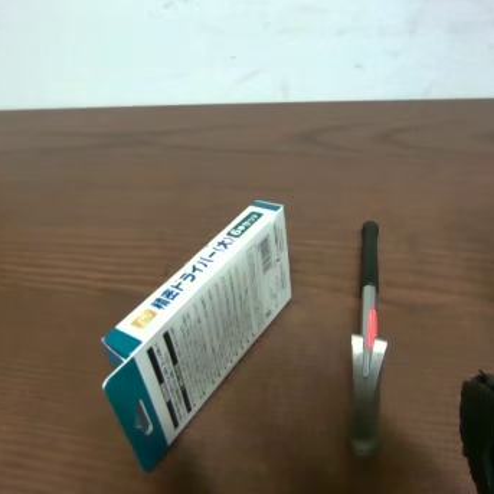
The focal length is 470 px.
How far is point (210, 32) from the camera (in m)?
0.566
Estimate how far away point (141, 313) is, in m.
0.225
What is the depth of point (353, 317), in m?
0.312
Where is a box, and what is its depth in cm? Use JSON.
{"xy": [177, 343], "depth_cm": 23.0}
